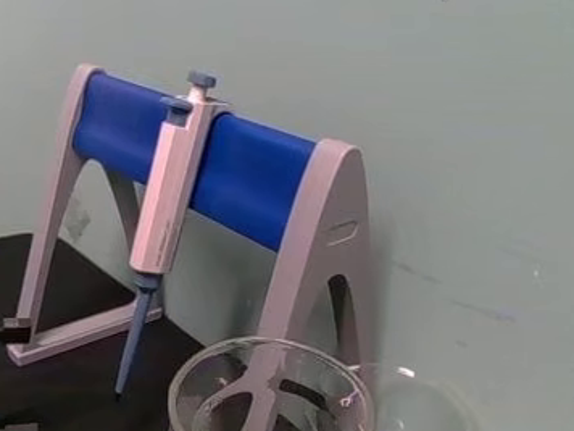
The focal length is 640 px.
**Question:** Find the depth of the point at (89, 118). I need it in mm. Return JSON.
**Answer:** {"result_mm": 521}

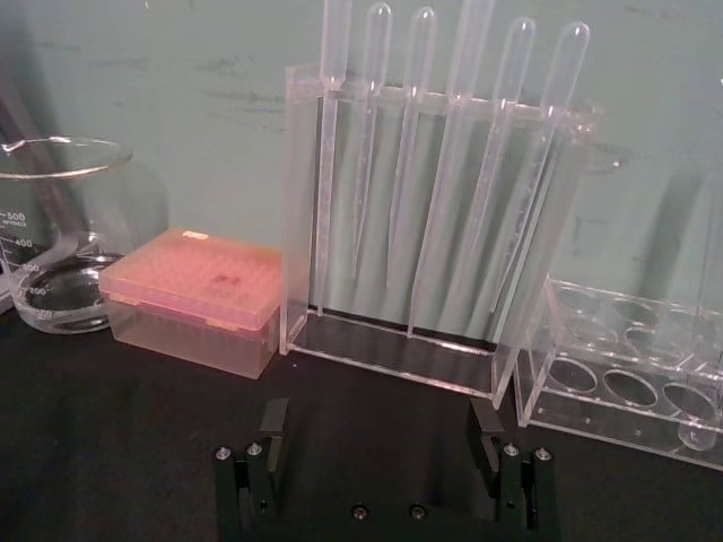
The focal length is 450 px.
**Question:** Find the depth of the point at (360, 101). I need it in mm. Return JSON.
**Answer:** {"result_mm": 275}

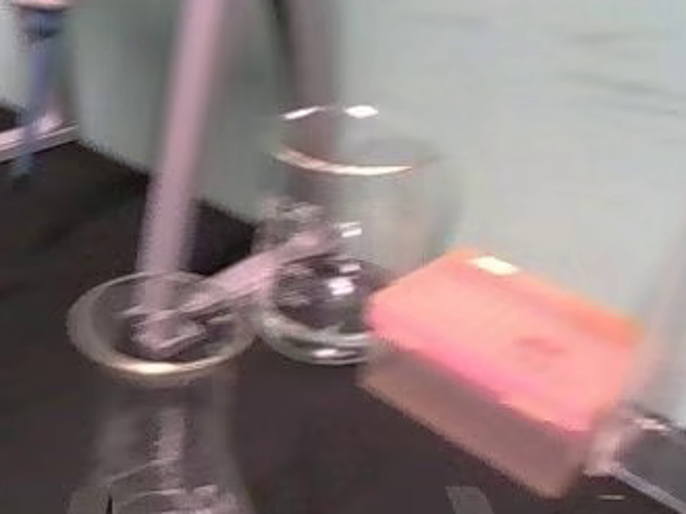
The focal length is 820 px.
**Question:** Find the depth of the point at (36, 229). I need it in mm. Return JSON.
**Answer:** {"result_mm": 538}

